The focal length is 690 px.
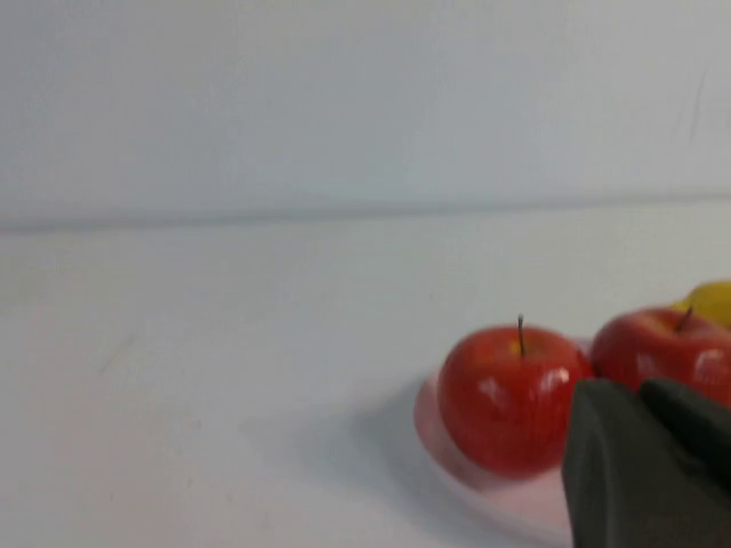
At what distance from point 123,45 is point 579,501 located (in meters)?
0.660

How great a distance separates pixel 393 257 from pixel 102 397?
302 millimetres

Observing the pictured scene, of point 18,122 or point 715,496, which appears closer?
point 715,496

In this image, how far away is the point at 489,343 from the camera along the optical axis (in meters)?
0.354

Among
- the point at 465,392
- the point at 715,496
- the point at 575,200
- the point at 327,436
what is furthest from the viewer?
the point at 575,200

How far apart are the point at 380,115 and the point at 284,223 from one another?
16.3 cm

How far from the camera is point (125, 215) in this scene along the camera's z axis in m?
0.756

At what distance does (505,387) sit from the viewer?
0.327 m

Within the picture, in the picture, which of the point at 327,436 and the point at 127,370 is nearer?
the point at 327,436

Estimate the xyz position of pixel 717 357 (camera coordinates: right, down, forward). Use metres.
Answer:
(0.171, 0.036, 0.333)

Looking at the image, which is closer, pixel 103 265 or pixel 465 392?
pixel 465 392

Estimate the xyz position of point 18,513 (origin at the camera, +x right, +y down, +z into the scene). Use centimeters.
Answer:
(-18.1, 12.2, 36.8)

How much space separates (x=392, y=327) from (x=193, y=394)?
0.159 metres

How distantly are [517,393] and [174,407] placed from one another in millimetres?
234

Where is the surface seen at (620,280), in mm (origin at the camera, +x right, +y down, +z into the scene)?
(220, -3, 588)

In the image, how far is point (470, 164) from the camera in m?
0.742

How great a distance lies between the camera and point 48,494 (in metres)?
0.380

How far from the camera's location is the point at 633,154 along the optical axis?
74.1 cm

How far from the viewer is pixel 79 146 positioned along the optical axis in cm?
71.0

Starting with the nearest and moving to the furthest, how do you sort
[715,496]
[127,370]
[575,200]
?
1. [715,496]
2. [127,370]
3. [575,200]

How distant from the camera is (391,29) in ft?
2.162

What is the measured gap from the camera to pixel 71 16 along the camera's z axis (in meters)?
0.642

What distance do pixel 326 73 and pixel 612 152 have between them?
0.315 metres
